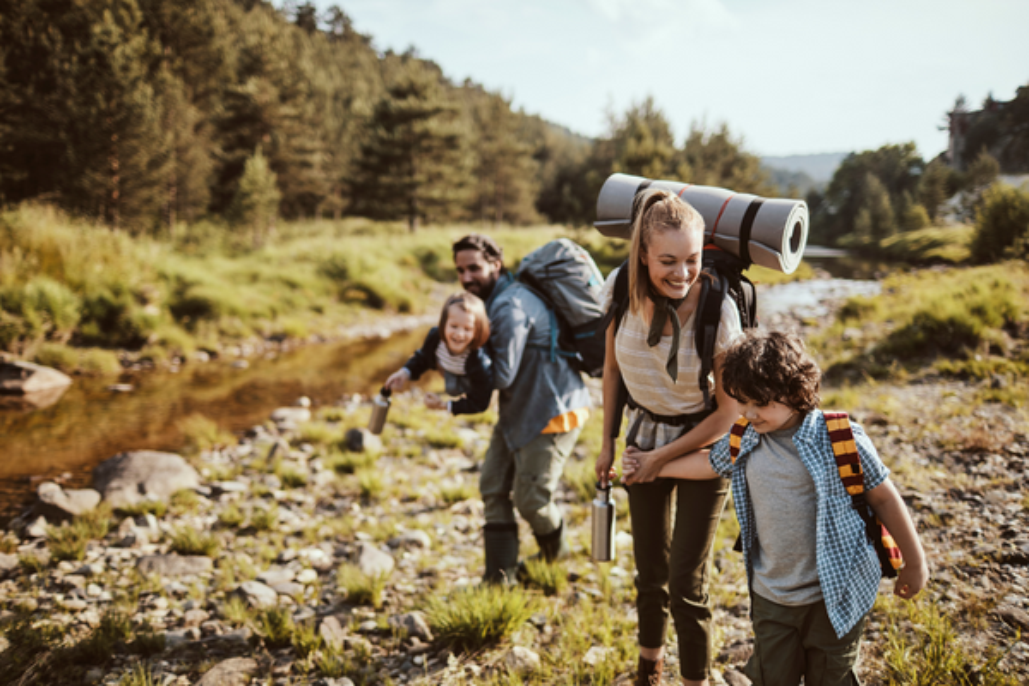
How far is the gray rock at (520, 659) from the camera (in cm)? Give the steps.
Opposite edges: (505, 660), (540, 660)
Real size ~ 20.0 cm
Apparent size = 540 - 505 = 35 px
Focal length ~ 540 px
Depth = focal length * real size / apparent size = 540 * 20.0 / 35 = 308.6 cm
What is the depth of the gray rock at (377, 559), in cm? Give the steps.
Opposite edges: (357, 550), (392, 571)
Real size ~ 32.6 cm
Apparent size = sqrt((392 - 357)**2 + (571 - 550)**2) = 41 px
Depth = focal length * real size / apparent size = 540 * 32.6 / 41 = 429.4 cm
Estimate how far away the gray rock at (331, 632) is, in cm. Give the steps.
Opposite edges: (326, 616), (339, 650)
Real size ~ 23.3 cm
Apparent size = sqrt((339 - 326)**2 + (650 - 616)**2) = 36 px
Depth = focal length * real size / apparent size = 540 * 23.3 / 36 = 349.5 cm
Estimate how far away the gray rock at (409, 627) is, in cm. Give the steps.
Opposite edges: (388, 621), (432, 635)
Real size ~ 30.3 cm
Apparent size = sqrt((432 - 388)**2 + (635 - 621)**2) = 46 px
Depth = focal length * real size / apparent size = 540 * 30.3 / 46 = 355.7 cm
